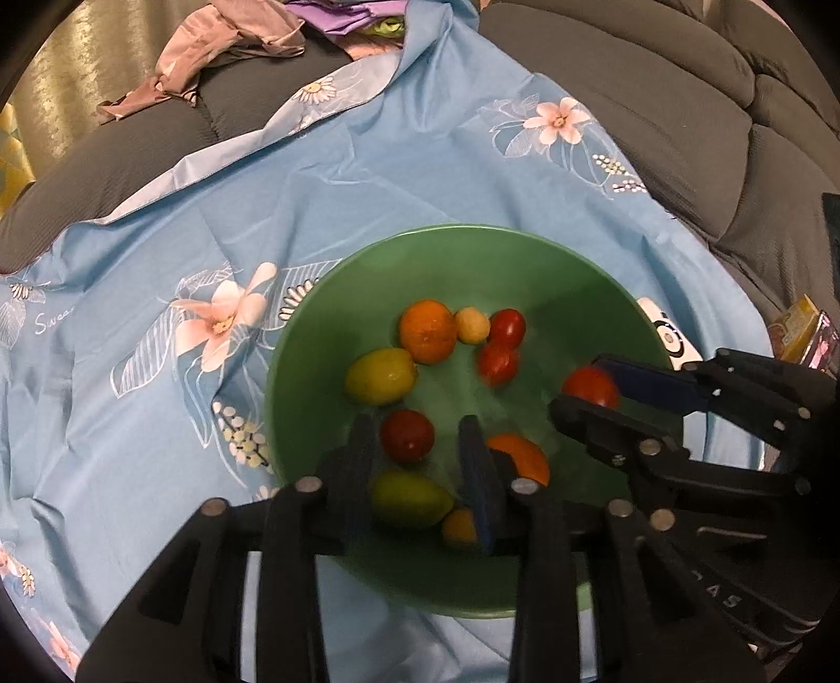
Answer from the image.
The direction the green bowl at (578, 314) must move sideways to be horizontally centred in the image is left.
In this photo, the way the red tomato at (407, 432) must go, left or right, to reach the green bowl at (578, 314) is right.
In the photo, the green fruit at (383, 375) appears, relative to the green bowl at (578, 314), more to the left.
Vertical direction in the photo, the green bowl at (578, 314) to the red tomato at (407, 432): down.
